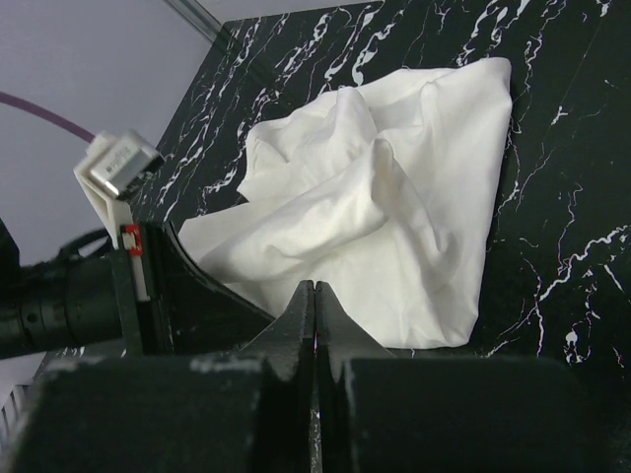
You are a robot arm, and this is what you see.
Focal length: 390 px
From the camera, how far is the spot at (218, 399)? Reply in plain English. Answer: The spot at (218, 399) lies at roughly 3.2 cm from the camera.
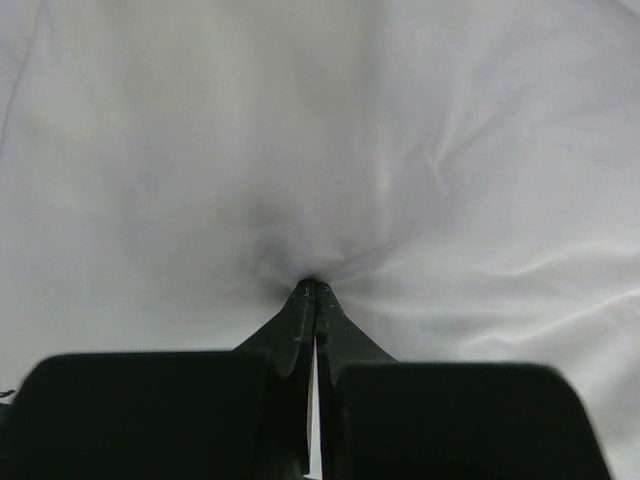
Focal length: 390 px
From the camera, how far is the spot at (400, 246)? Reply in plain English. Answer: The spot at (400, 246) lies at roughly 14.7 cm from the camera.
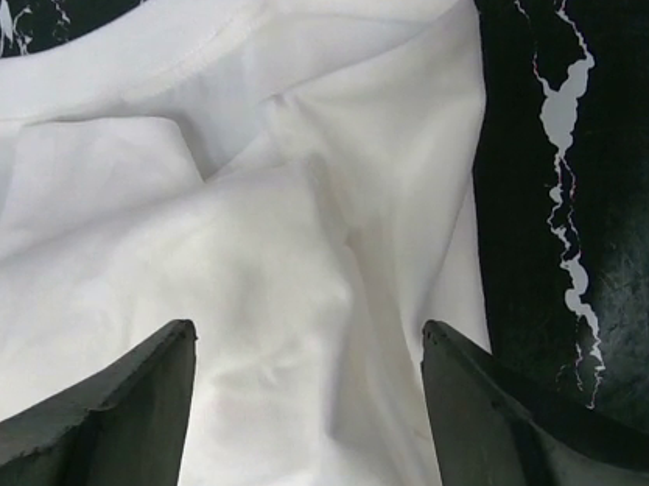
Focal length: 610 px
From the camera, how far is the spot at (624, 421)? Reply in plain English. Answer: The spot at (624, 421) lies at roughly 19.4 cm from the camera.
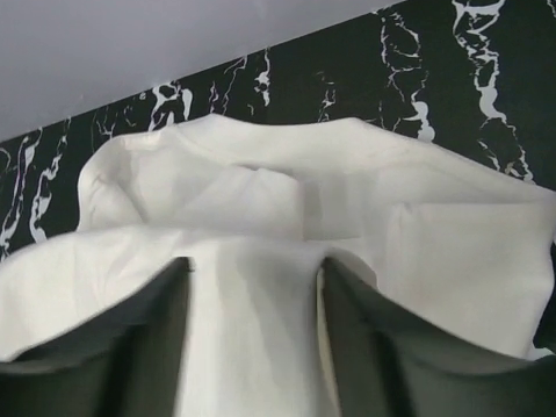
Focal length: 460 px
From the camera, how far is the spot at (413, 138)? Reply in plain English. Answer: The spot at (413, 138) lies at roughly 24.3 cm from the camera.
